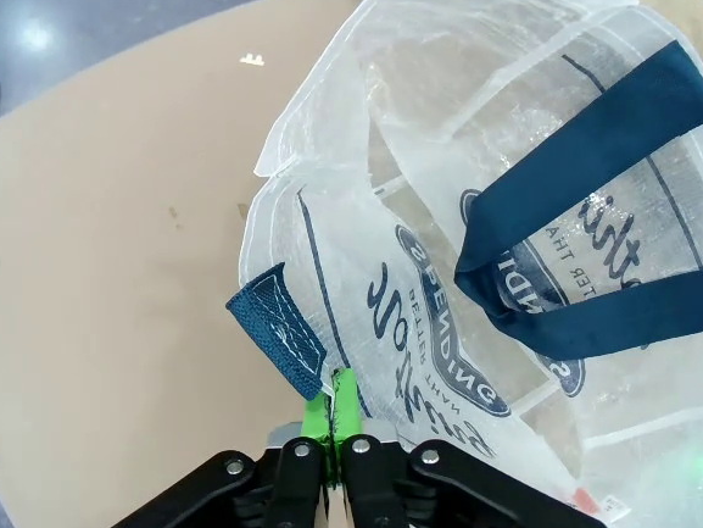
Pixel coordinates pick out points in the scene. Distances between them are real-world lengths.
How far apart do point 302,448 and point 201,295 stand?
0.265m

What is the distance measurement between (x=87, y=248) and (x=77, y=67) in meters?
1.311

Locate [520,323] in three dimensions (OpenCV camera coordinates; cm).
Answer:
(9.8, 3.4, 24.0)

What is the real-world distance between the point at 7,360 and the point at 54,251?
0.390 feet

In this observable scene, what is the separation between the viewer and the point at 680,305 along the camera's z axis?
17.2 cm

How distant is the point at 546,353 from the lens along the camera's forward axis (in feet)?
0.771

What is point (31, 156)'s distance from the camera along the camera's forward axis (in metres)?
0.332

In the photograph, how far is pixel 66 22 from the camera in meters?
1.210

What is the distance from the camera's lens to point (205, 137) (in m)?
0.351

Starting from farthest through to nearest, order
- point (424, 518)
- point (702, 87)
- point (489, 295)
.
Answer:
point (489, 295), point (702, 87), point (424, 518)

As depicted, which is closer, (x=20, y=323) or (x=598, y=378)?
(x=598, y=378)

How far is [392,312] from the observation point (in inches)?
7.22

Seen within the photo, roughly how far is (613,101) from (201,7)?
1.487 meters

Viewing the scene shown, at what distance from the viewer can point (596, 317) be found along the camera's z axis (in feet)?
0.677

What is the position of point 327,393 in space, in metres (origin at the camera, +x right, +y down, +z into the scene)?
(-0.008, 0.041, 0.135)

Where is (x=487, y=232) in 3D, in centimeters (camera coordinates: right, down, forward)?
(7.4, -1.7, 23.1)

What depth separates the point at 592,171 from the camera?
17.8 cm

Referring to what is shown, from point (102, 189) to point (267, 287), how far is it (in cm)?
29.3

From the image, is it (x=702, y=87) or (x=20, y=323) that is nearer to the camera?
(x=702, y=87)

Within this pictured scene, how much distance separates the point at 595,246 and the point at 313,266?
141mm

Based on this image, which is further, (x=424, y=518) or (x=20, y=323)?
(x=20, y=323)

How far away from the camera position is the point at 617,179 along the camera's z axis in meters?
0.172

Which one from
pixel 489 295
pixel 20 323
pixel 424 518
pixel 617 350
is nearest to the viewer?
pixel 424 518
